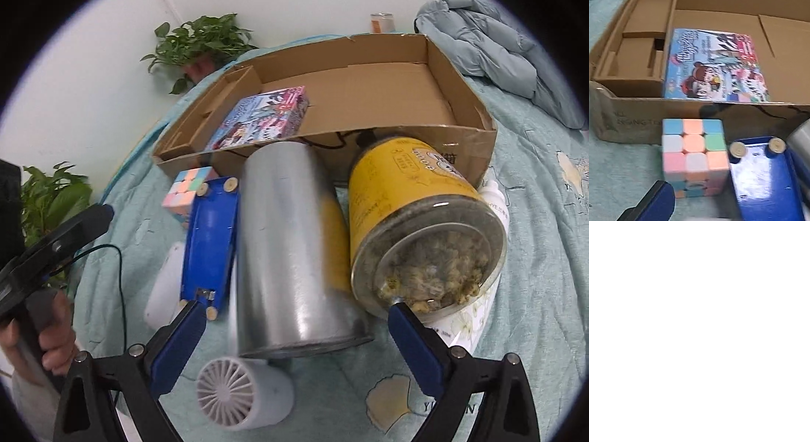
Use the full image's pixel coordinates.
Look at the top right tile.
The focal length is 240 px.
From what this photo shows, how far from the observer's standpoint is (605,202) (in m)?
0.235

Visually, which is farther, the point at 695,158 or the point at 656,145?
the point at 656,145

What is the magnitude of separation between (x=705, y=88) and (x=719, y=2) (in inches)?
12.43

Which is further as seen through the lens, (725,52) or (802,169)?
(725,52)

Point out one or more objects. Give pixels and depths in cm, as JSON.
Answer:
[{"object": "pastel cube", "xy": [694, 156], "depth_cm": 21.8}, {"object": "colourful game box", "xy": [714, 63], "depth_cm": 33.9}]

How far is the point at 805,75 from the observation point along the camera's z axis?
39.9 cm

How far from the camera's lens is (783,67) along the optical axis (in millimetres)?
410

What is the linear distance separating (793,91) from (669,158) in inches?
9.87

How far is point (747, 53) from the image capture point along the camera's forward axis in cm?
36.7

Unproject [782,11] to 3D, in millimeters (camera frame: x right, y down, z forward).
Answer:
(192, -249, 530)

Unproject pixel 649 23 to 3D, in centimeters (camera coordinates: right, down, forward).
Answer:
(-9.3, -14.4, 38.6)

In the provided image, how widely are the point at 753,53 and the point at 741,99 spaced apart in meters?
0.110

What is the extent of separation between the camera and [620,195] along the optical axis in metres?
0.242

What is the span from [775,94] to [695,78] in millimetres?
134

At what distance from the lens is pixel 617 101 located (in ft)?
0.774

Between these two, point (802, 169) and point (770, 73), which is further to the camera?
point (770, 73)

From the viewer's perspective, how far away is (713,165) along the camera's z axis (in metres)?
0.213

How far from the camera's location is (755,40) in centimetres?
46.7
